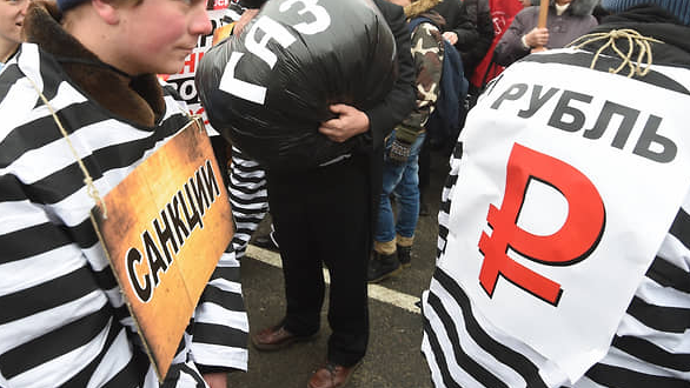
- width of the brown leather shoe seen at (277,338) in scene: 0.1 meters
- the brown leather shoe seen at (277,338) camera distance: 1.9 meters
